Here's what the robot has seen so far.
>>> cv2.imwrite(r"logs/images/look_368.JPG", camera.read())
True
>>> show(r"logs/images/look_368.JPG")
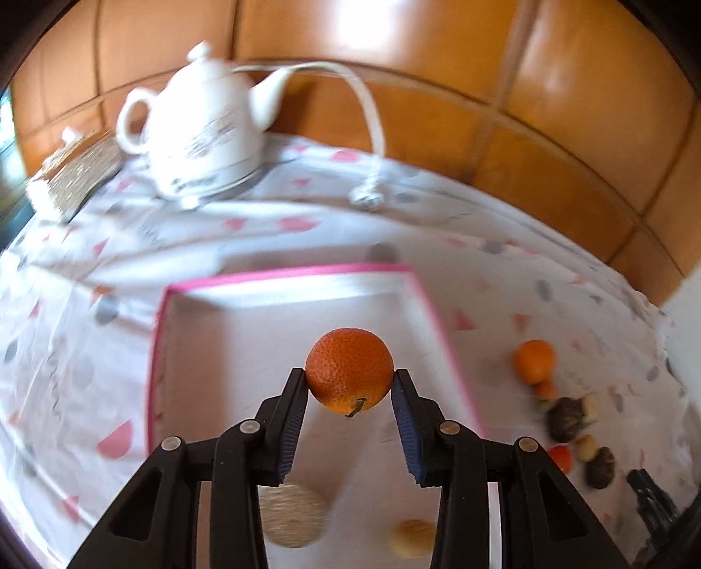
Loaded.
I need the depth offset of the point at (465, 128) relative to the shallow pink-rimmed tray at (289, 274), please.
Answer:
The point at (465, 128) is 9.9 centimeters farther back.
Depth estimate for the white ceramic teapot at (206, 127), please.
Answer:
Roughly 20.3 centimeters.
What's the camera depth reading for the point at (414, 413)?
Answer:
The depth is 8.1 centimeters.
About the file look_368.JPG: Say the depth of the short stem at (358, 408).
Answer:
That's 10.1 centimeters.
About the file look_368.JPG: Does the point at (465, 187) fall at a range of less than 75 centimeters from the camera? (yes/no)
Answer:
Yes.
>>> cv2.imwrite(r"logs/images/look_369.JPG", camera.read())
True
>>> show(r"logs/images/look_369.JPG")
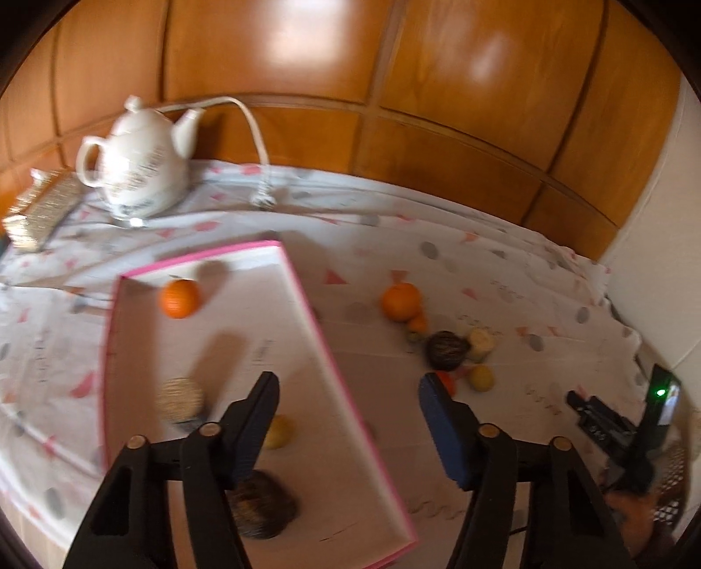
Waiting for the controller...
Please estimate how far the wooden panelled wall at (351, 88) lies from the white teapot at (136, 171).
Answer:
About 34.4 centimeters apart.
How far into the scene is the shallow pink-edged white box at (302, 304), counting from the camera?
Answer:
Approximately 23.0 centimeters.
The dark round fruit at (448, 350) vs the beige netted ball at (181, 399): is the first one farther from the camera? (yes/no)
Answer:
Yes.
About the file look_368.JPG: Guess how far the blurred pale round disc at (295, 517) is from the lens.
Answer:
Depth: 9.6 centimeters.
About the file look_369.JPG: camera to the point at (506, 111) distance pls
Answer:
The depth is 31.9 centimeters.
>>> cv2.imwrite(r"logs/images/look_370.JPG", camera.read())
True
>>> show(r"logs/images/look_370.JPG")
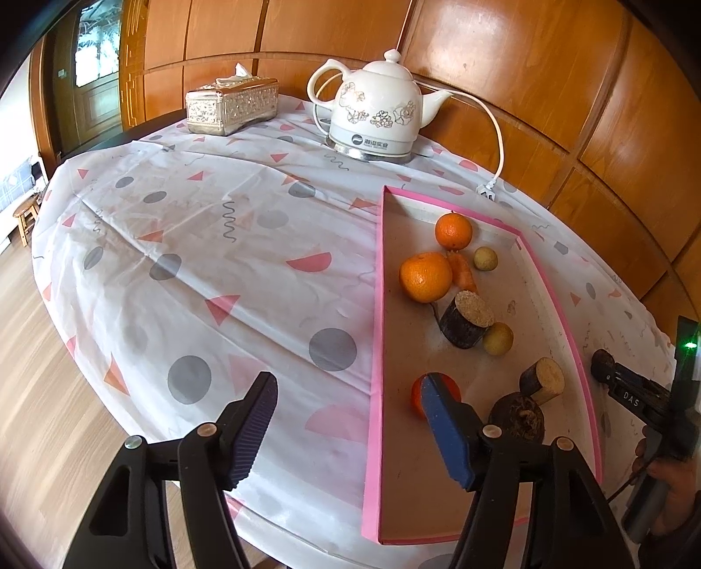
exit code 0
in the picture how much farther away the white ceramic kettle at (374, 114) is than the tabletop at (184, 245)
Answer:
12.0 centimeters more distance.
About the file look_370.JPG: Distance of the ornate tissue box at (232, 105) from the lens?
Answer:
Depth: 35.2 centimeters.
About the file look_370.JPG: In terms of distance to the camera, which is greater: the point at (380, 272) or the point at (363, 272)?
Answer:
It's the point at (363, 272).
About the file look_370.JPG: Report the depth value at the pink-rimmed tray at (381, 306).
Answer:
Estimated at 16.0 centimeters.
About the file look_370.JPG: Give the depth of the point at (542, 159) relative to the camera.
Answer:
Depth: 35.7 centimeters.
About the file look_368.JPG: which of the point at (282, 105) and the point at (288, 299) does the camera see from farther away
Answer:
The farther one is the point at (282, 105).
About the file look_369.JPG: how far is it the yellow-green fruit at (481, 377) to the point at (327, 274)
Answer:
Straight line: 19.8 centimeters.
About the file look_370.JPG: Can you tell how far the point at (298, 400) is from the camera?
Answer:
Maybe 14.6 centimeters.
